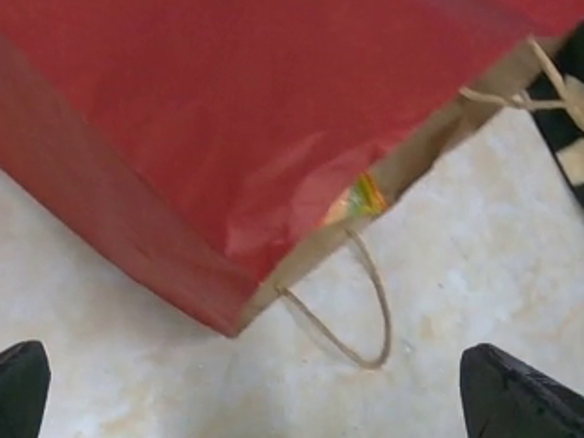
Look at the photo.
Question: Please compute the straight-line distance between the point at x=442, y=33 and the point at x=398, y=17. In cm, please. Round it. Don't use digits.
Answer: two centimetres

Question: Depth-wise, the point at x=265, y=13 or the point at x=126, y=382: which comes first?
Answer: the point at x=265, y=13

Question: When you look at this picture and think about how far things are from the camera, which would you say is nearer, the point at x=391, y=227 or the point at x=398, y=17?
Answer: the point at x=398, y=17

